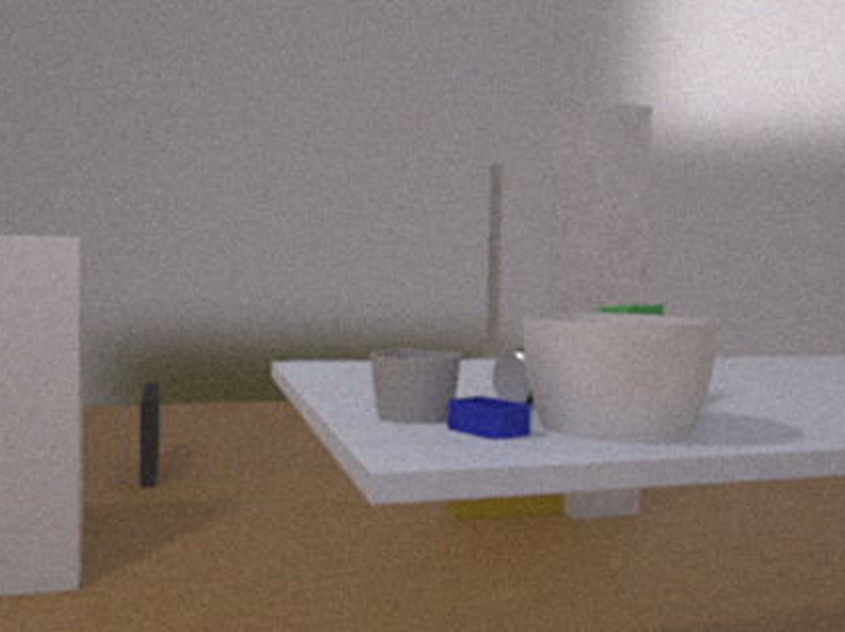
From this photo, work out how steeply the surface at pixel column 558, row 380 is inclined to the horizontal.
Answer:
79°
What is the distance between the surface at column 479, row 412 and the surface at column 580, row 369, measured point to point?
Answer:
11.5 cm
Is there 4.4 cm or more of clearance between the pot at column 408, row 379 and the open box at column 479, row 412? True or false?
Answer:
false
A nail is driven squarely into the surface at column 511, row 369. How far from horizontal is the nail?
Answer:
0°
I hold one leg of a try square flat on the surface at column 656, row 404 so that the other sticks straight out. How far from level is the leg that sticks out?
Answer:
14°
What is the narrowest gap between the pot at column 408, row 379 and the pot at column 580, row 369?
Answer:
7.5 cm
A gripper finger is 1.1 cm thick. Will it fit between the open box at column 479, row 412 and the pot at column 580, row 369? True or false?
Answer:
true
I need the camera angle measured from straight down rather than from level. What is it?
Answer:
87°
